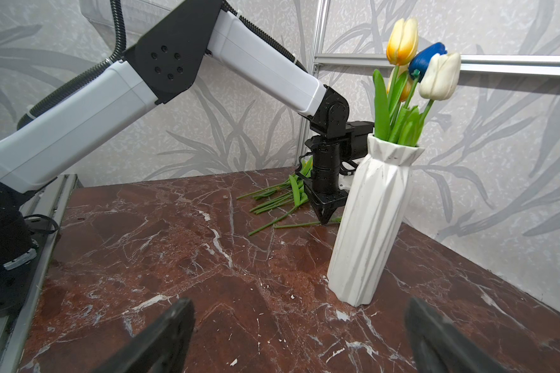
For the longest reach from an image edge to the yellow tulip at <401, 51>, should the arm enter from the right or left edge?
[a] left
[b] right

a

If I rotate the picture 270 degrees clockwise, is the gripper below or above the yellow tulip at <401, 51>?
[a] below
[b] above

a

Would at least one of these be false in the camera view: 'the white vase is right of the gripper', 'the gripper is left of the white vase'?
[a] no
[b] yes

a

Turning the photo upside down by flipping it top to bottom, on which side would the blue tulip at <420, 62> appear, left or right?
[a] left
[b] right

b

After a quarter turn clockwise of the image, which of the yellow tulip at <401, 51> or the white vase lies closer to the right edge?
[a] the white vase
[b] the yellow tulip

b

